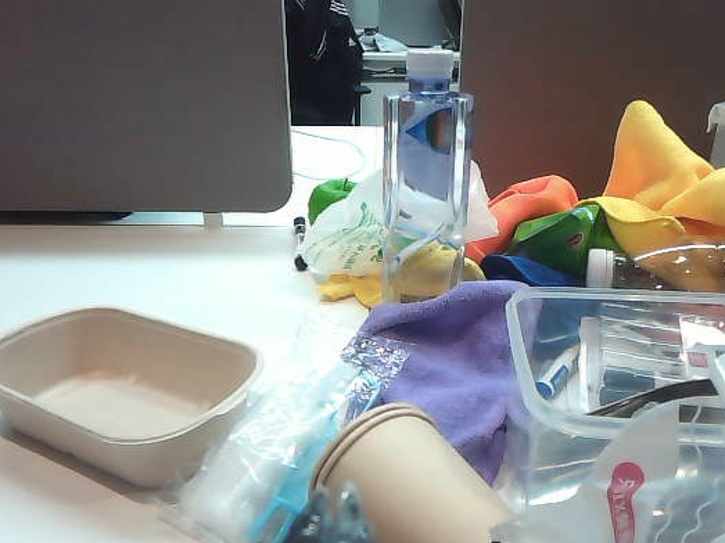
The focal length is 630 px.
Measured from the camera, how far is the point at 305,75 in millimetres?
2975

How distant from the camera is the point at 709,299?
14.36 inches

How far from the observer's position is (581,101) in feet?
2.330

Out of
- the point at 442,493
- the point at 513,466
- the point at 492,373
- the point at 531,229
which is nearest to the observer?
the point at 442,493

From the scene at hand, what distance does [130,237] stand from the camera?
0.758 metres

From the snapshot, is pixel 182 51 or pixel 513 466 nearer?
pixel 513 466

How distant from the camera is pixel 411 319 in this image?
428 mm

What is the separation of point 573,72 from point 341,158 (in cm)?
52.7

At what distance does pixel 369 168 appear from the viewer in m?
1.083

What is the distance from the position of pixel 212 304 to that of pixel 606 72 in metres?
0.496

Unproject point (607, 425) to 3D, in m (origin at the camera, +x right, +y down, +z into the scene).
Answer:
(0.099, 0.063, 0.251)

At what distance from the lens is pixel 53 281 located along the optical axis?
25.20 inches

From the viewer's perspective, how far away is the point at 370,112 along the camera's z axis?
10.808 ft

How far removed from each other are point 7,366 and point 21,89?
42.9 centimetres

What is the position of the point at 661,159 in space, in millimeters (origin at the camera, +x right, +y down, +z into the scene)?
(258, -96, 531)

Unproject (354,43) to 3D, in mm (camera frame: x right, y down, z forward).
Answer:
(-39, -1098, 3037)

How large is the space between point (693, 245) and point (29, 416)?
474 mm

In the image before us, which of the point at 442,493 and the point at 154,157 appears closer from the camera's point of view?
the point at 442,493

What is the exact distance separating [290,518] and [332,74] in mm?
2891

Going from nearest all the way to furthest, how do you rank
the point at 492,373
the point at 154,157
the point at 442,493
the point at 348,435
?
1. the point at 442,493
2. the point at 348,435
3. the point at 492,373
4. the point at 154,157

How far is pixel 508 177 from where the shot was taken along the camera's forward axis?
0.750 m

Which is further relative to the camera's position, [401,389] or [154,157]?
[154,157]

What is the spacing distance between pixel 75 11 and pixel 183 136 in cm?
16.5
